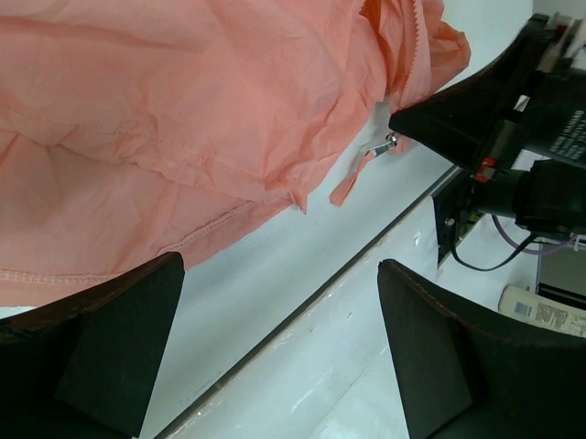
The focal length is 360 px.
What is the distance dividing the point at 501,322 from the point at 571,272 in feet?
10.82

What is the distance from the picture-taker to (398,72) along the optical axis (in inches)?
11.58

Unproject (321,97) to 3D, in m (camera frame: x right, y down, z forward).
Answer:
(0.020, -0.087, 0.248)

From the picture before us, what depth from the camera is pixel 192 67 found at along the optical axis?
0.685 ft

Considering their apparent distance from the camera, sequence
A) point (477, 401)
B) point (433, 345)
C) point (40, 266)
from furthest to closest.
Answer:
point (40, 266) > point (433, 345) > point (477, 401)

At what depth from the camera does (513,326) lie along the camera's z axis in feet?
0.25

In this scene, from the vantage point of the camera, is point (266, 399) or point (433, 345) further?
point (266, 399)

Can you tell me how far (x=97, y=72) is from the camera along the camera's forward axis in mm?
171

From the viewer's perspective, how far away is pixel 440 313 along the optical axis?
0.09 m

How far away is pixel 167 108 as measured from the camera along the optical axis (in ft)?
0.66

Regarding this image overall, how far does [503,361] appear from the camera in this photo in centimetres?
6.0

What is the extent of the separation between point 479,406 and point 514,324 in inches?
0.86

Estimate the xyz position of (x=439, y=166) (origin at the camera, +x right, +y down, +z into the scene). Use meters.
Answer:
(0.179, -0.068, 0.436)

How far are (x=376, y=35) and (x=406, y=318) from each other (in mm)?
252

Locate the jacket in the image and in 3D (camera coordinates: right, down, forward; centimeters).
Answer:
(183, 110), at (-6.4, -6.6, 20.9)

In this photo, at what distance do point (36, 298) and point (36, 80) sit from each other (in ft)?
0.35

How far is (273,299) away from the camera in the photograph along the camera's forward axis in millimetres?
300

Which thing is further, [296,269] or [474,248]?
[474,248]
